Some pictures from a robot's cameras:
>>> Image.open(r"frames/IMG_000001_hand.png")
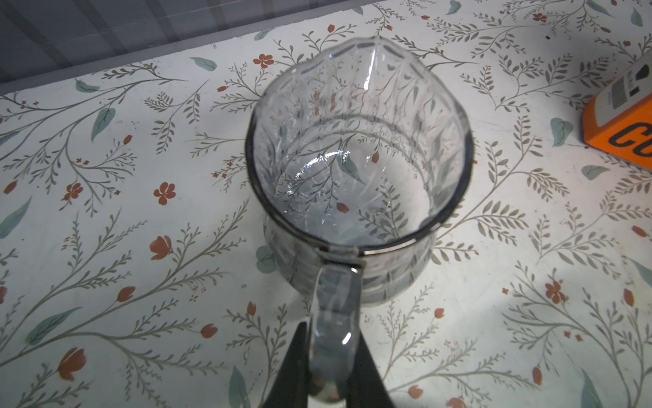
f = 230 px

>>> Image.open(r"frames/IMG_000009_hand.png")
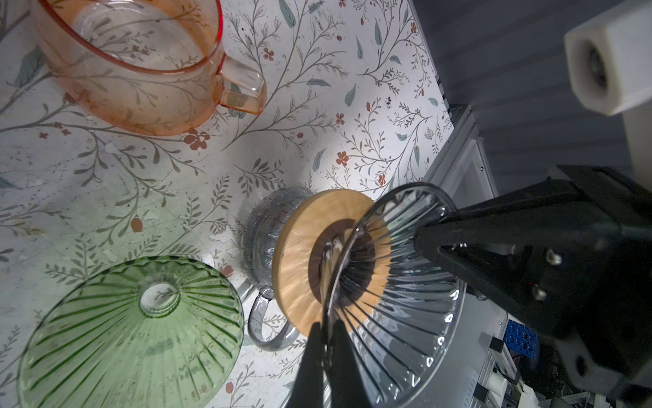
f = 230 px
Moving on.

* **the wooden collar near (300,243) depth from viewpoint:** 5.6 in.
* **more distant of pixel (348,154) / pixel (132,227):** Pixel (348,154).
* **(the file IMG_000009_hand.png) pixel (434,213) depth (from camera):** 5.7 in.
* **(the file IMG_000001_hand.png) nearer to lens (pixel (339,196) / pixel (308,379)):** Pixel (308,379).
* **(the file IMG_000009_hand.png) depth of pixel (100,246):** 6.6 in.
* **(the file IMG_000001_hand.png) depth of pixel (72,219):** 6.6 in.
